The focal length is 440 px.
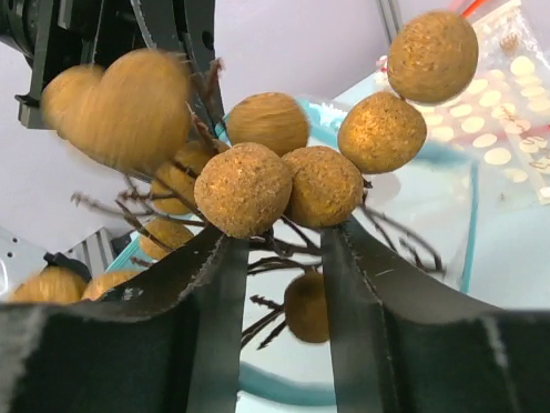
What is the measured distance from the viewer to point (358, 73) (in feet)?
3.088

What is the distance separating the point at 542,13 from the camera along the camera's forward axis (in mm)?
610

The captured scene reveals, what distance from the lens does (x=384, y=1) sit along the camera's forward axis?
874 millimetres

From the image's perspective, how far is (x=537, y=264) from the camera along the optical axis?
425mm

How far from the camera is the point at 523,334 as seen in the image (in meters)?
0.033

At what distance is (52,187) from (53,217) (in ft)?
0.186

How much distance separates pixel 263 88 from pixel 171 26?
68.6cm

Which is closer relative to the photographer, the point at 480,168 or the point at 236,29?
the point at 480,168

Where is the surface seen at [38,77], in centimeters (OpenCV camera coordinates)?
(-9.8, -5.3, 18.2)

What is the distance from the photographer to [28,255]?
490mm

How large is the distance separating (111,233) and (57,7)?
71.9 centimetres

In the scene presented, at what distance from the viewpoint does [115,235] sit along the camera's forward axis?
850 mm

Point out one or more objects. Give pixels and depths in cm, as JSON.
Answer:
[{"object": "fruit", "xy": [245, 187], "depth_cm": 10.5}]

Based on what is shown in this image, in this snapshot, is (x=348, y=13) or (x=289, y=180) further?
(x=348, y=13)

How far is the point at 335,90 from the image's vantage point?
36.71 inches

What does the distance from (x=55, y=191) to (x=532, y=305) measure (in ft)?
2.361

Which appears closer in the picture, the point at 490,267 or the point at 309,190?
the point at 309,190

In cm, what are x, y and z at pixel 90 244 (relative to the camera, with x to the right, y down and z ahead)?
(-33.6, 6.5, 81.8)
